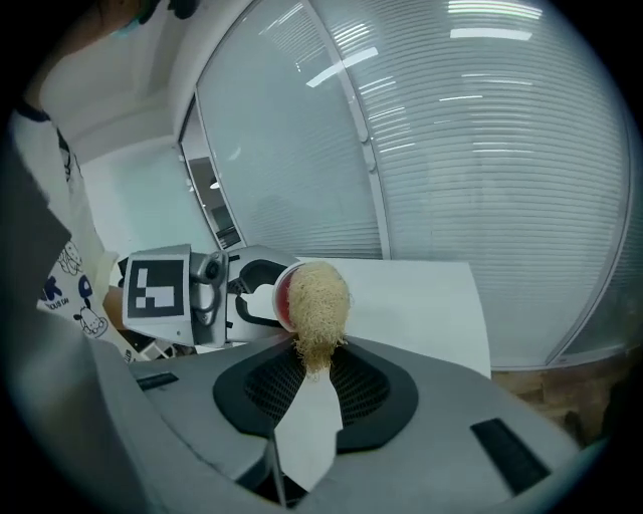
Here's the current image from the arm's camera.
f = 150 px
The estimated depth of point column 430, row 144 from the camera is 30.9 centimetres.
Point column 347, row 131 sits deeper in the scene than the scrubber seen at column 316, row 298, by 31.5 centimetres.
Weighing point column 267, row 171 against point column 338, row 204 for camera distance, the nearer is point column 338, row 204.
The camera depth at point column 441, row 301 is 28.9 centimetres.
The distance from the camera to point column 412, row 374 comes out to 5.0 centimetres.
As far as I can tell, point column 287, row 371 is 8.0 centimetres from the camera.
